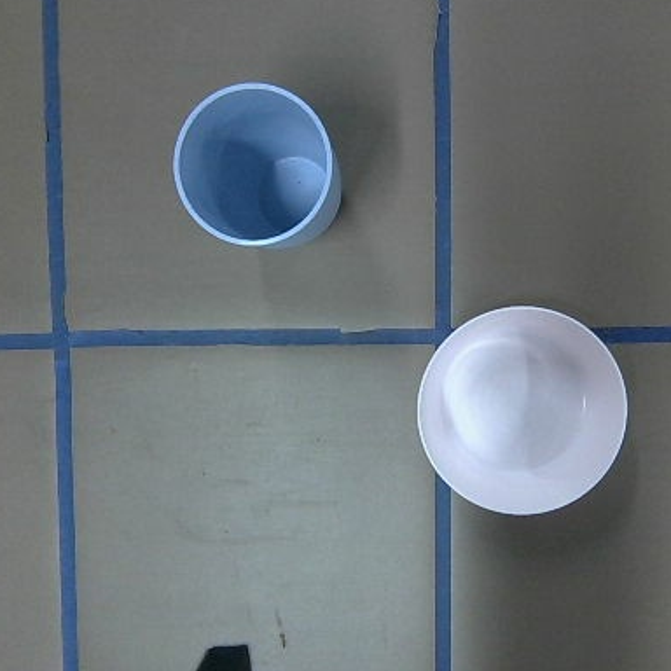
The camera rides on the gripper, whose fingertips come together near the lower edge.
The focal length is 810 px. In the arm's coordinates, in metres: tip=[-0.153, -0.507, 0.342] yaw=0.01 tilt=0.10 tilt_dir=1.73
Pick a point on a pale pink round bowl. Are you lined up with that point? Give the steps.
Pale pink round bowl: at (521, 408)
Spot straight below the gripper: (464, 451)
Offset right in the picture ≈ 0.036 m
Offset up in the picture ≈ 0.027 m
Picture right, in the arm's axes = (cos(yaw), sin(yaw)) = (cos(0.01), sin(0.01)) = (1.000, 0.010)
Picture up, in the arm's axes = (-sin(yaw), cos(yaw)) = (-0.010, 1.000)
Move = offset right * picture right + offset up * picture up = 0.036 * (1.000, 0.010) + 0.027 * (-0.010, 1.000) = (0.036, 0.027) m
Target = tip + move = (-0.153, -0.507) + (0.036, 0.027) = (-0.117, -0.480) m
Distance to move = sqrt(0.036^2 + 0.027^2) = 0.045 m
Lined up (within 0.02 m)? 0.045 >= 0.02, so no
